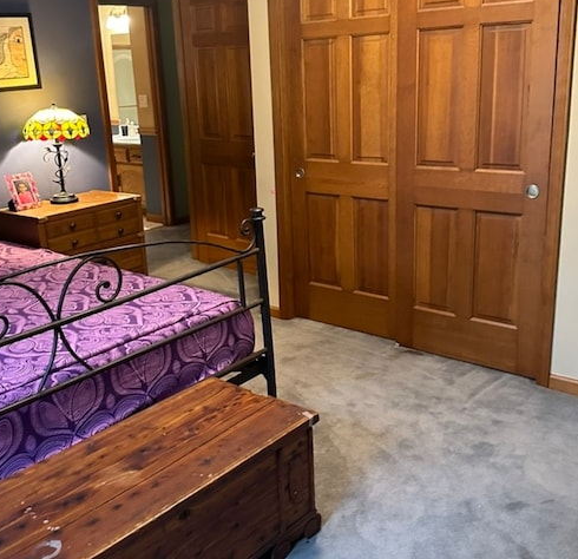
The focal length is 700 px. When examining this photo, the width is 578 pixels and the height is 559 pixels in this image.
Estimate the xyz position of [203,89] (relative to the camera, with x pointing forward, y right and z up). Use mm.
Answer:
(4944, -608, 1356)

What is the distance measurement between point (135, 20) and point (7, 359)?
15.7 feet

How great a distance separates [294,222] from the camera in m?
4.04

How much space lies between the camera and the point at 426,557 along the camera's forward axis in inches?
88.1

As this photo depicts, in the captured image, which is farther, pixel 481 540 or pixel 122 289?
pixel 122 289

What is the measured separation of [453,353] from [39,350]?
6.96 feet

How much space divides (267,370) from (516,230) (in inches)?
52.6

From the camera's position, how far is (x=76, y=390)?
218 centimetres

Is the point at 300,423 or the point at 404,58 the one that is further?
the point at 404,58

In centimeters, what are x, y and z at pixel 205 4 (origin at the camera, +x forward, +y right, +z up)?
(471, -57, 188)

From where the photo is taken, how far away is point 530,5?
2.93m

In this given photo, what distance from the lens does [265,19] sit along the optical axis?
12.4ft

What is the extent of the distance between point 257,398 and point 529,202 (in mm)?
1614

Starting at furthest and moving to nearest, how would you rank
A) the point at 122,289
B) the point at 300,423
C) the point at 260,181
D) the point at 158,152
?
the point at 158,152, the point at 260,181, the point at 122,289, the point at 300,423

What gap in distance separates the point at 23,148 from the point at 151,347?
2414 millimetres

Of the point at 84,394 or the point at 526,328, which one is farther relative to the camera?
the point at 526,328

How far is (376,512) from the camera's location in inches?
96.6

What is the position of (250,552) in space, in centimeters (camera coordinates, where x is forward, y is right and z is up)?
(207, -11, -79)

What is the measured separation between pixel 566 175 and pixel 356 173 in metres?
1.08

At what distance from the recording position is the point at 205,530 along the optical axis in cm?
190

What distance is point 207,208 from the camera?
5.27 metres

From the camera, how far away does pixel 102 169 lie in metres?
4.65

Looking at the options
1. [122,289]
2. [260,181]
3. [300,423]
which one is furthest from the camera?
[260,181]
